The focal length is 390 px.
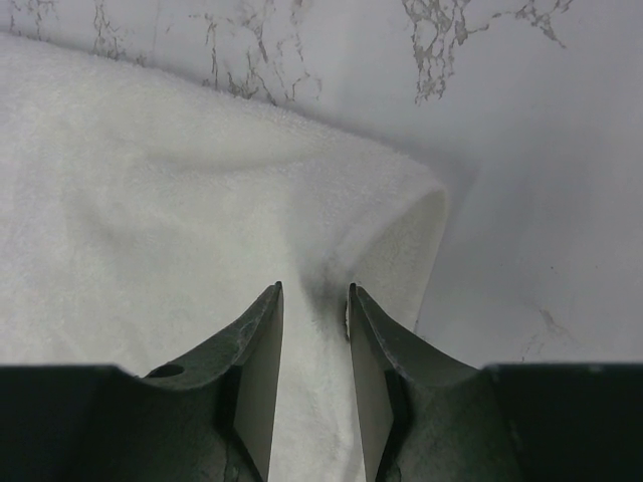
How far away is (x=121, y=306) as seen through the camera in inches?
8.89

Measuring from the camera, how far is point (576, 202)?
0.499 ft

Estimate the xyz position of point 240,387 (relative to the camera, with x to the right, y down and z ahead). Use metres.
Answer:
(-0.014, 0.026, 0.070)

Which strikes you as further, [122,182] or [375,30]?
[122,182]

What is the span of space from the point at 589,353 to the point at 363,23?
169 mm

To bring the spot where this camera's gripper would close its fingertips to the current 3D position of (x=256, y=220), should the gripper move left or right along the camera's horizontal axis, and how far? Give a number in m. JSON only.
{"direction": "left", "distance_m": 0.028}

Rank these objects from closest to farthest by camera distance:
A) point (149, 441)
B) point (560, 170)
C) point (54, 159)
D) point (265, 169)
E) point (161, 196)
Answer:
1. point (149, 441)
2. point (560, 170)
3. point (265, 169)
4. point (161, 196)
5. point (54, 159)

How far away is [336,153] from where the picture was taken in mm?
177

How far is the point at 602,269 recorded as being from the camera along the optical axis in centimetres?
15.2

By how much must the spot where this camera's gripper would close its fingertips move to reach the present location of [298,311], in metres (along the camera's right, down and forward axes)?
(-0.008, 0.012, 0.034)

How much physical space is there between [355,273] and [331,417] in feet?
0.241

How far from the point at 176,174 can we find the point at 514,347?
18.0 centimetres

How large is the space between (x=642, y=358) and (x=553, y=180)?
0.077 meters

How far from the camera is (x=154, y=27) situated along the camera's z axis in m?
0.212

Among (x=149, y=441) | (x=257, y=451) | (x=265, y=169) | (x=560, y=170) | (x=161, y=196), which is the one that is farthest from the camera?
(x=161, y=196)

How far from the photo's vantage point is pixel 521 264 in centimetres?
16.1

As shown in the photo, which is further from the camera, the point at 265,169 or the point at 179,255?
the point at 179,255

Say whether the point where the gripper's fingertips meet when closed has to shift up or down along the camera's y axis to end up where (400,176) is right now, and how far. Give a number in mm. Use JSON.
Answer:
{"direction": "up", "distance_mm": 48}

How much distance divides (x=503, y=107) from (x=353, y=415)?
0.149m

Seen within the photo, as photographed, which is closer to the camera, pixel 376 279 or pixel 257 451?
pixel 257 451

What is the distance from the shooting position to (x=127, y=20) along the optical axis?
0.716ft

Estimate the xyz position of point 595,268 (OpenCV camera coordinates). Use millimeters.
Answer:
(108, 10, 152)

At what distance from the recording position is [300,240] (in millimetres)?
176

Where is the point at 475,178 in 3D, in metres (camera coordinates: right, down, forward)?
(0.065, -0.027, 0.164)

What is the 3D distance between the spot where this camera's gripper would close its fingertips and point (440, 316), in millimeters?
63

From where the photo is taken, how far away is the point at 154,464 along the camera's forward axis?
1.71 inches

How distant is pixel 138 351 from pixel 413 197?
0.177 metres
